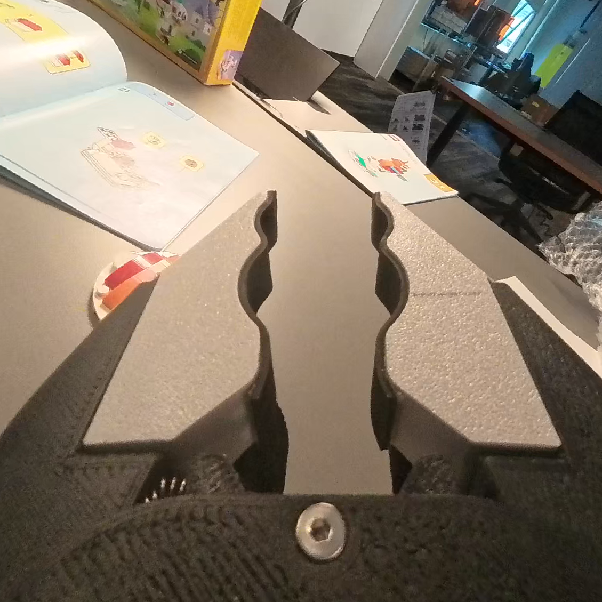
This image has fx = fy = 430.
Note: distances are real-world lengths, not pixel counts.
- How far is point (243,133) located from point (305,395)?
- Estimated: 26.0 cm.
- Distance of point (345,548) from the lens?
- Somewhere near 5.4 cm.
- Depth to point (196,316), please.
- I'd estimate 8.9 cm.
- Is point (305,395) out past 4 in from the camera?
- yes
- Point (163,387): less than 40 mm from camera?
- no
